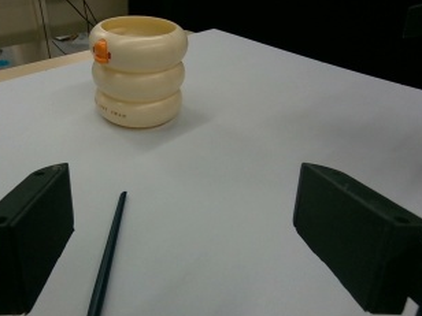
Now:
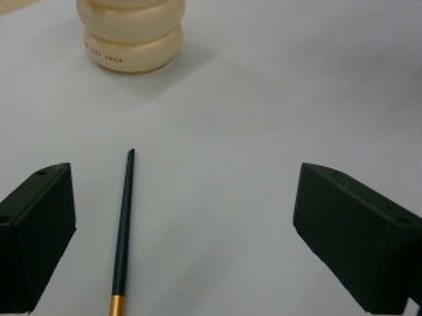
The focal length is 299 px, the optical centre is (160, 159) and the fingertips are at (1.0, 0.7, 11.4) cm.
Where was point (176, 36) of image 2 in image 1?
[175, 99]
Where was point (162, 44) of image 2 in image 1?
[163, 105]
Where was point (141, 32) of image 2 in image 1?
[145, 93]
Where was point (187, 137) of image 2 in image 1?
[177, 186]
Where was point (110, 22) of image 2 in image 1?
[118, 83]
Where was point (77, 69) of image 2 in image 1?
[85, 121]
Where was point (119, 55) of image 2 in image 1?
[124, 111]
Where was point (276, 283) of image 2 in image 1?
out of view
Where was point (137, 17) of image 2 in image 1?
[142, 80]
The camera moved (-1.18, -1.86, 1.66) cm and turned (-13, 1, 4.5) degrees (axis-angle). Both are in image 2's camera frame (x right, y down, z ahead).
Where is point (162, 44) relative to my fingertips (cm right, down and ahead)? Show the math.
Same point in image 1: (163, 105)
Lens distortion: small, but the point shifts too little to triangulate reliably
Depth ≈ 28.2 cm
Right of the camera = (x - centre x) * depth / focal length = (162 - 160) * 28.2 / 299 = 0.2 cm
Down from the camera = (y - centre y) * depth / focal length = (44 - 159) * 28.2 / 299 = -10.8 cm
From the fingertips = (right, down, depth) - fingertips = (0.2, -10.8, 28.2) - (1.0, 0.7, 11.4) = (-0.8, -11.5, 16.8) cm
If I closed now, would that point be between the fingertips? no
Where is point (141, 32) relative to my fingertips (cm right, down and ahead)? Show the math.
Same point in image 1: (145, 93)
Lens distortion: small, but the point shifts too little to triangulate reliably
Depth ≈ 26.1 cm
Right of the camera = (x - centre x) * depth / focal length = (141 - 160) * 26.1 / 299 = -1.7 cm
Down from the camera = (y - centre y) * depth / focal length = (32 - 159) * 26.1 / 299 = -11.1 cm
From the fingertips = (right, down, depth) - fingertips = (-1.7, -11.1, 26.1) - (1.0, 0.7, 11.4) = (-2.7, -11.8, 14.7) cm
If I closed now, would that point be between the fingertips? no
